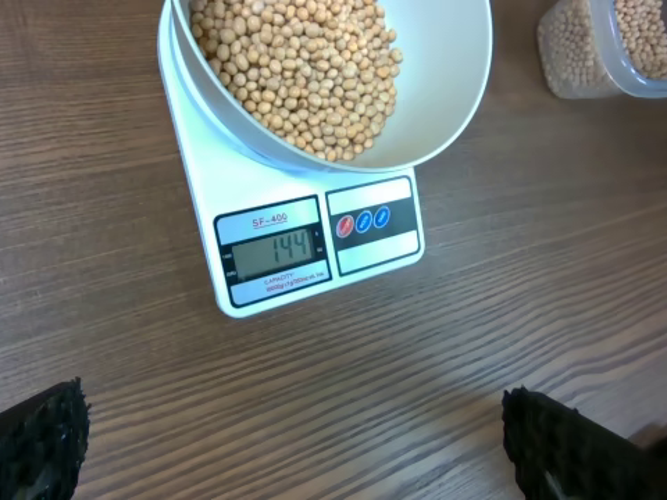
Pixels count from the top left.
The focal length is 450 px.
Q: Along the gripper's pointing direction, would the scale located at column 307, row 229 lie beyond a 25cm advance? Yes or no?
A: No.
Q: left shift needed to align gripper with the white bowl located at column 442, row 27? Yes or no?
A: No.
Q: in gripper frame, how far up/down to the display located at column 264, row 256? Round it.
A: The up/down offset of the display located at column 264, row 256 from the tool axis, in the end effector's frame, is 5cm down.
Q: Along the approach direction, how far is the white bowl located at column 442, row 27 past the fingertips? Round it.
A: Along where the gripper points, the separation between its tips and the white bowl located at column 442, row 27 is 22cm.
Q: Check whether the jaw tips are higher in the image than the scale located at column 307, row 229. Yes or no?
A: No.
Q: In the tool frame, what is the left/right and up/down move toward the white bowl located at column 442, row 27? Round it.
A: To line the gripper up with the white bowl located at column 442, row 27 in its own frame, it should move 8cm to the right and 7cm up.
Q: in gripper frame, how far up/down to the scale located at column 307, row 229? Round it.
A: For the arm to point straight at the scale located at column 307, row 229, its up/down shift in the tool frame is 4cm down.
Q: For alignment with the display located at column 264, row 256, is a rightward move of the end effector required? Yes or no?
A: No.
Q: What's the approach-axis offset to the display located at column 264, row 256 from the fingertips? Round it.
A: In the gripper's forward direction, the gap from the tips to the display located at column 264, row 256 measures 17cm.
